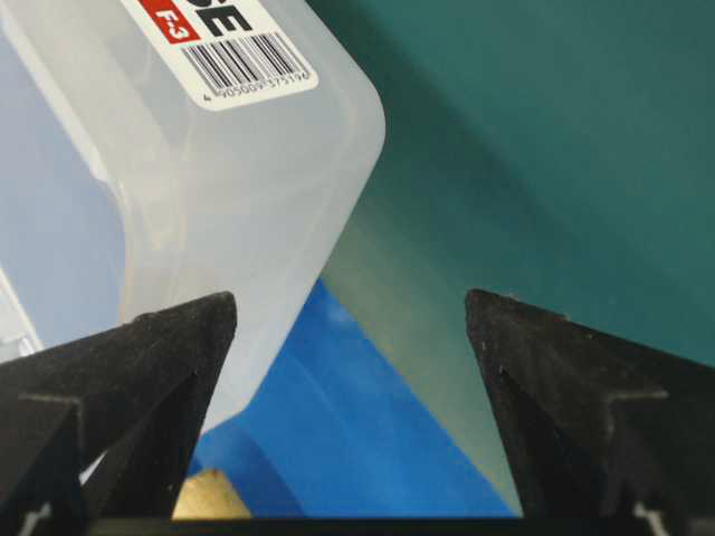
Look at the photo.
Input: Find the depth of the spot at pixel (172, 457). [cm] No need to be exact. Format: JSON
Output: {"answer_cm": 13}
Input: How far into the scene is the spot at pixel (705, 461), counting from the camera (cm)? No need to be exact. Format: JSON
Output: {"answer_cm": 8}
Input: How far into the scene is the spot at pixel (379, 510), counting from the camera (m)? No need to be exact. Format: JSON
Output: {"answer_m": 0.34}
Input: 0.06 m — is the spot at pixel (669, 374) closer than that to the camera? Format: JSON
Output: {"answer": false}
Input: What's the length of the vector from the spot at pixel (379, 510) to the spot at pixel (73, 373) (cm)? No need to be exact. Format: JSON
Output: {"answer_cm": 26}
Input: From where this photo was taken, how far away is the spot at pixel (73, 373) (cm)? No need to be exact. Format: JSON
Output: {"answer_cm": 10}
